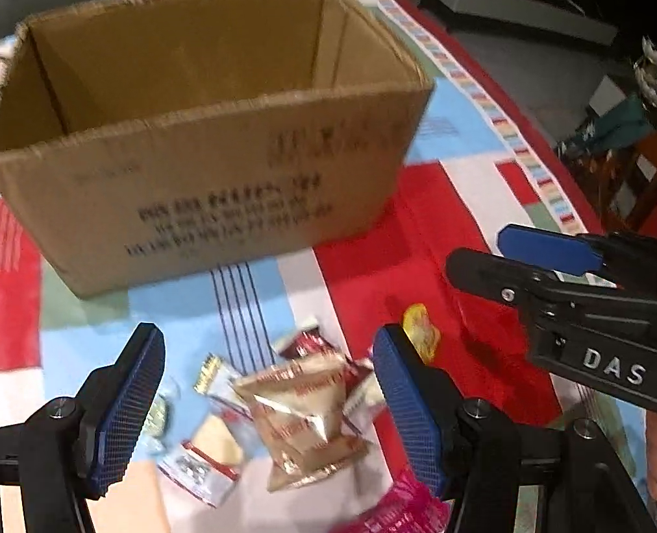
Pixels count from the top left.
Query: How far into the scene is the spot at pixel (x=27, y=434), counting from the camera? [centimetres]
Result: The camera sees the spot at pixel (x=27, y=434) at a depth of 6.0 centimetres.
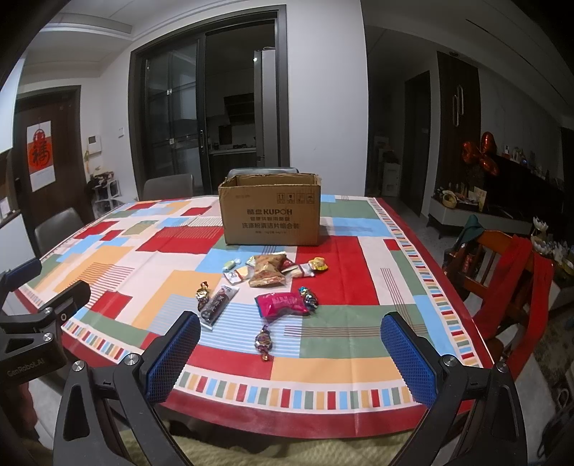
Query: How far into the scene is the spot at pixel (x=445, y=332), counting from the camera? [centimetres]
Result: The camera sees the spot at pixel (x=445, y=332) at a depth of 27.5 centimetres.
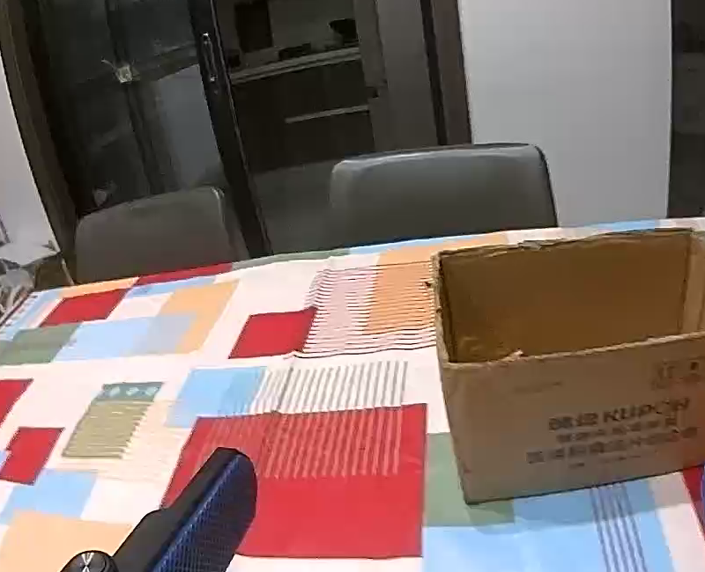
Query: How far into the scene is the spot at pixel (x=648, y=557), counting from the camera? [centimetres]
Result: The camera sees the spot at pixel (x=648, y=557) at a depth of 31.3 centimetres.
